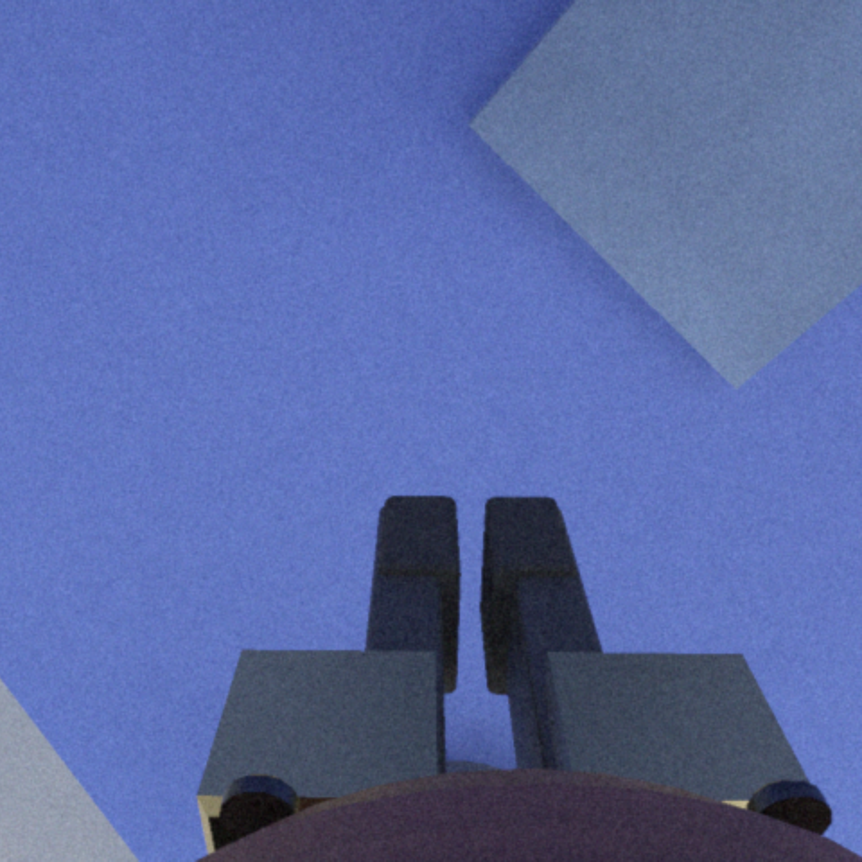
As shown by the wrist cam, the gripper reaches the tile in aim by moving up.
The tile lies to the gripper's right.
From the hand camera's perspective, the point at column 246, row 645 is offset from the gripper centerline by 11.7cm down.
The gripper is lined up with the point at column 79, row 237 once it moves 9.8cm to the left and 2.2cm up.
To line the gripper up with the point at column 246, row 645, it needs to move 6.8cm to the left.
